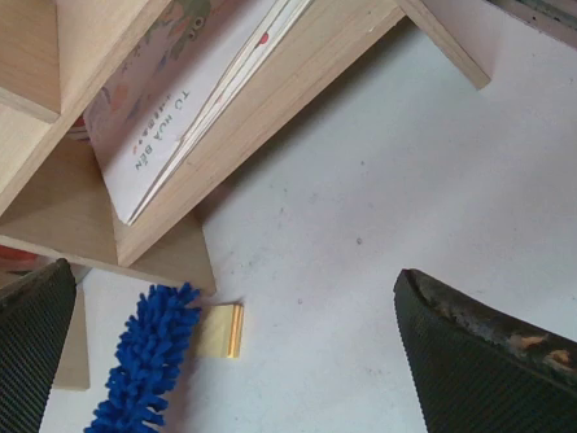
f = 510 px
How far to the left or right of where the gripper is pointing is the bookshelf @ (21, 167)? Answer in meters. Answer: Around 0.150 meters left.
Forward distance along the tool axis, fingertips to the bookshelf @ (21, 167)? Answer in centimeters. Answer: Looks like 16.8 centimeters.
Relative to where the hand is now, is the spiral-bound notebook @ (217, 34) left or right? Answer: I'd say left.
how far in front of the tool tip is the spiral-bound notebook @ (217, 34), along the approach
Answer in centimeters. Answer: 29.5 centimeters forward.
